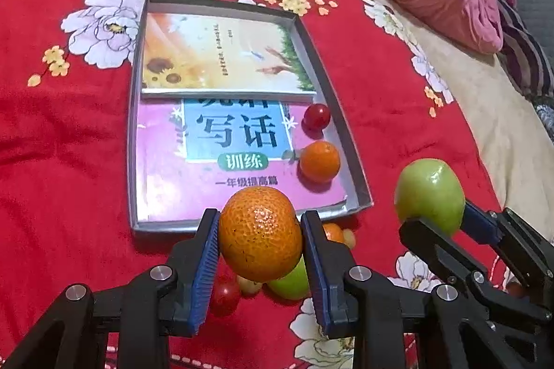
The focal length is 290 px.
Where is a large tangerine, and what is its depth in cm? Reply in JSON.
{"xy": [261, 234], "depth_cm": 9.8}
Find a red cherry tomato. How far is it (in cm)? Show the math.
Location: (317, 116)
Edges: (312, 131), (321, 104)
Span in pixels = √((321 - 312)² + (131 - 104)²) = 28 px
True span ≈ 3.3 cm
Depth = focal length × true span / span in pixels = 290 × 3.3 / 28 = 34.2 cm
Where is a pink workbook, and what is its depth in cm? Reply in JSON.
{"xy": [223, 160], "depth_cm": 27.7}
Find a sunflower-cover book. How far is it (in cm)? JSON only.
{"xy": [218, 54], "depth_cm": 33.6}
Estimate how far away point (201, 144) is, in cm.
27.9
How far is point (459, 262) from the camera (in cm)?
10.8
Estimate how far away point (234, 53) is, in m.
0.347
